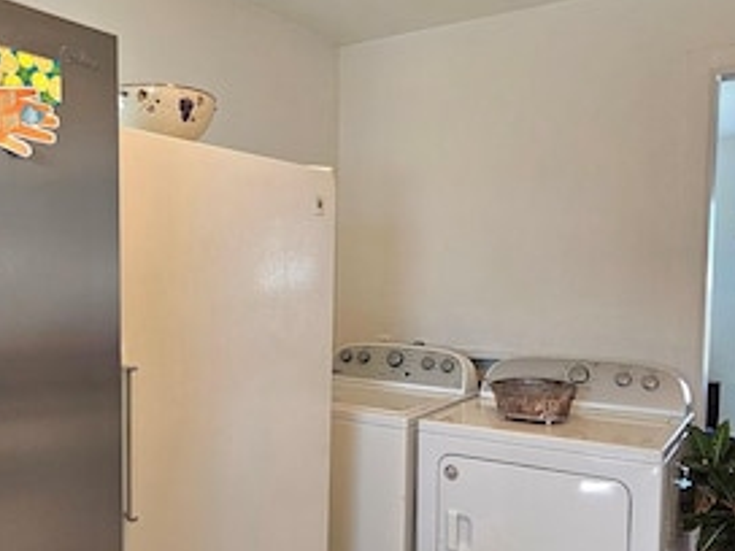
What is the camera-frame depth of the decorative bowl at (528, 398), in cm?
241.0
